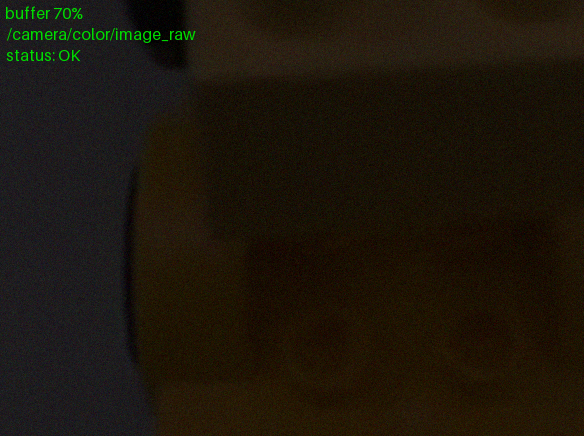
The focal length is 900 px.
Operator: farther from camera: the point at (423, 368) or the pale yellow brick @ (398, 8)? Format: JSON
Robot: {"answer": "point at (423, 368)"}
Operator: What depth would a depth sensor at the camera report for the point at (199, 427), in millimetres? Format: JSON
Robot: {"answer_mm": 85}
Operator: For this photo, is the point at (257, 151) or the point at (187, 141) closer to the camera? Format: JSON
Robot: {"answer": "point at (257, 151)"}
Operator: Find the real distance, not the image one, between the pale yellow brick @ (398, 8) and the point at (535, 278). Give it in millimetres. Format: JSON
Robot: {"answer_mm": 38}
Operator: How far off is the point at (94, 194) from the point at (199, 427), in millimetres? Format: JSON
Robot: {"answer_mm": 59}
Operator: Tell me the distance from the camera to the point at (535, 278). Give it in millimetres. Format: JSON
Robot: {"answer_mm": 89}
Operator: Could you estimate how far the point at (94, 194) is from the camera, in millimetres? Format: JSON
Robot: {"answer_mm": 136}
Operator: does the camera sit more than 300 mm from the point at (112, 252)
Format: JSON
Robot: {"answer": false}
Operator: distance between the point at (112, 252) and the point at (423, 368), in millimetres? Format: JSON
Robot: {"answer_mm": 59}
